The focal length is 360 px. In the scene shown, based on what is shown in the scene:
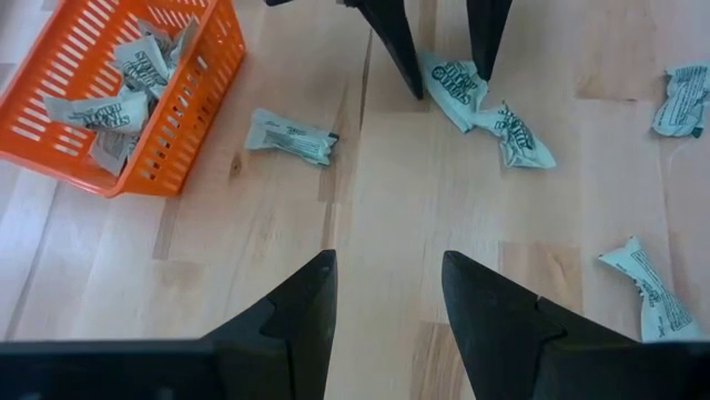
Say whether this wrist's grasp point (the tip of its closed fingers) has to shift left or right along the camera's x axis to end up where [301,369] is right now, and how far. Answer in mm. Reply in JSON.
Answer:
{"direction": "left", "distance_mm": 20}

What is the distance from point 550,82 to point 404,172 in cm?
10.8

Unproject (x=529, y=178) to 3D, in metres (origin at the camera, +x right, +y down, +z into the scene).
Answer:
(0.100, -0.015, 0.210)

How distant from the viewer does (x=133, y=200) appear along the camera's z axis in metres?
0.251

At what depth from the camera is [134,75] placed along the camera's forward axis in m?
0.246

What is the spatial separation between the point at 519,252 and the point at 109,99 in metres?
0.280

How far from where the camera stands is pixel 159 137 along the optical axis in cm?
20.7

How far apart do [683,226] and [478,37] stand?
15.4cm

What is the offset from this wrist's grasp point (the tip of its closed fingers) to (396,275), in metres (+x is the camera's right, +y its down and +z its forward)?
(0.012, 0.022, 0.098)

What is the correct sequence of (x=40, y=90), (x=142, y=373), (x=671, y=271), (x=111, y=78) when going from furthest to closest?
(x=111, y=78), (x=40, y=90), (x=671, y=271), (x=142, y=373)

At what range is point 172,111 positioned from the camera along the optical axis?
0.209 meters

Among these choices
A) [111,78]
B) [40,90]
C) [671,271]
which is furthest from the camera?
[111,78]

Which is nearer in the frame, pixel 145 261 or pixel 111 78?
pixel 145 261

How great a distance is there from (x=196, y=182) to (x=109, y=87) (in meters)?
0.108

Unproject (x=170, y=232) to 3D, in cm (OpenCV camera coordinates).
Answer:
(-12.6, 1.9, 23.9)

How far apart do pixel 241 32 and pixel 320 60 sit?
58 millimetres

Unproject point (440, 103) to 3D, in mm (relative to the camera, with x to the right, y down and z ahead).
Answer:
(52, -63, 228)

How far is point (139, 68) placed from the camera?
0.248 meters

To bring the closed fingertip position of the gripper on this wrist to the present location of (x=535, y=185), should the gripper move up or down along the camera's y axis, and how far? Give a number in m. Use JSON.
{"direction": "up", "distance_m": 0.030}

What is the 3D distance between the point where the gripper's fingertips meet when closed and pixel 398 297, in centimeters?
10.2

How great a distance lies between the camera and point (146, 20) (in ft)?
0.900

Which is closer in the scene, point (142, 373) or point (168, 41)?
point (142, 373)

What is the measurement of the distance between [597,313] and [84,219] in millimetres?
330

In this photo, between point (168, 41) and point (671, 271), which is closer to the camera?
point (671, 271)

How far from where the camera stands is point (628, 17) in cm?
22.6

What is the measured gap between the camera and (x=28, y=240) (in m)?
0.256

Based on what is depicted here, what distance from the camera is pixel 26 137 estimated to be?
23.1cm
